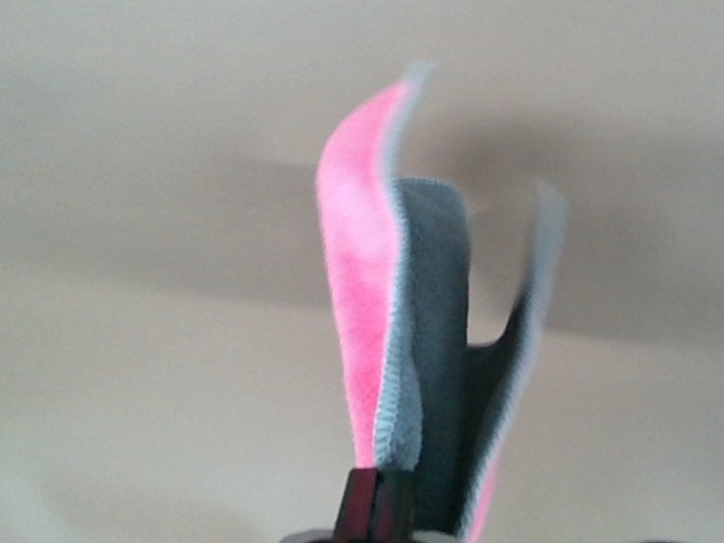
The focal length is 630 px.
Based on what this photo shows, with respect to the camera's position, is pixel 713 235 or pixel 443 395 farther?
pixel 713 235

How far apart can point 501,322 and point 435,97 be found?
178mm

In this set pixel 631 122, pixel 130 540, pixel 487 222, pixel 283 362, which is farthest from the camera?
pixel 130 540

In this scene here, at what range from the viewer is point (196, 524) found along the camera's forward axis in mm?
632

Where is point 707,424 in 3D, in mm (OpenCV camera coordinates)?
(281, 125, 481)

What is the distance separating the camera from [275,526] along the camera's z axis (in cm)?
61.5

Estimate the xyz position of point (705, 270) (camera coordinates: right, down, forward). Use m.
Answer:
(0.250, -0.001, 0.433)

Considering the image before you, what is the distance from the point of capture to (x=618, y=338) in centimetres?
46.7

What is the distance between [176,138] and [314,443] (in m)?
0.283

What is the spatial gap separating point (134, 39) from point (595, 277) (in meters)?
0.369

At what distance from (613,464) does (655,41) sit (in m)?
0.341

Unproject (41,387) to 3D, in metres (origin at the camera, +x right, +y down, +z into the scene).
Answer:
(-0.290, 0.105, 0.596)

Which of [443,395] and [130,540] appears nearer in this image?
[443,395]

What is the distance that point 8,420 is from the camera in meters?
0.620

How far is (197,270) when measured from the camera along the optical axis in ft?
1.691

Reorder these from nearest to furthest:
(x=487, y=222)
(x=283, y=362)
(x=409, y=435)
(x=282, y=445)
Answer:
1. (x=409, y=435)
2. (x=487, y=222)
3. (x=283, y=362)
4. (x=282, y=445)

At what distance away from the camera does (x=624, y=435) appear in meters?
0.500

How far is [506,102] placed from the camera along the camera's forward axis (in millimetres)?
417

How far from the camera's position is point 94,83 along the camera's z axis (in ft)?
1.540

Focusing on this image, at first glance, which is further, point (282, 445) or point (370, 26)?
point (282, 445)

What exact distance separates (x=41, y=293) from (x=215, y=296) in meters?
0.154

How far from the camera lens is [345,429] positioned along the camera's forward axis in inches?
21.72

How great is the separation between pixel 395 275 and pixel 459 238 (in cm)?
3.0
